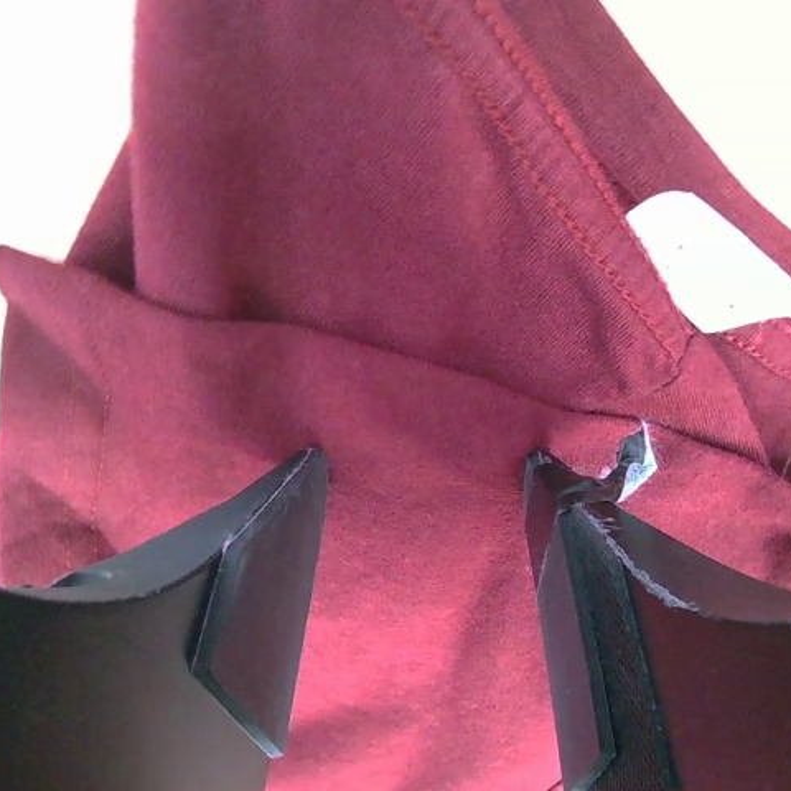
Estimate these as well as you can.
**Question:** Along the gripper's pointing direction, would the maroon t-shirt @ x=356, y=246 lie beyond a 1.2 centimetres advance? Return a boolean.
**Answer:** True

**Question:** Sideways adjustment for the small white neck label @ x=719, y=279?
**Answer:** Right: 6 centimetres.

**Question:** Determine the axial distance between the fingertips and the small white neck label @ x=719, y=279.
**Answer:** About 2 centimetres.

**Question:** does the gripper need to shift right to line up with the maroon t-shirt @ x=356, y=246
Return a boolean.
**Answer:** False

